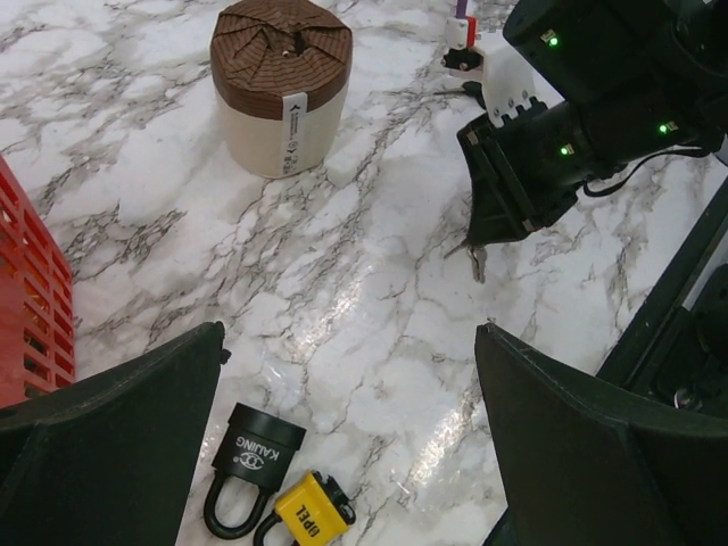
* **point (125, 200) distance from point (395, 340) (inches):** 11
* **point (387, 473) camera distance (inches):** 14
* **lens-to-point (167, 438) distance (inches):** 4
* **depth at point (125, 200) (inches):** 15
